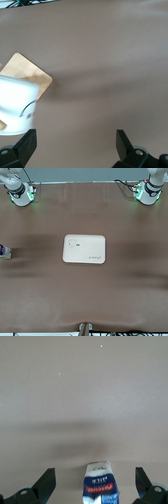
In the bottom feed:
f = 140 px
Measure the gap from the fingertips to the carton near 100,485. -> About 14.1 centimeters.
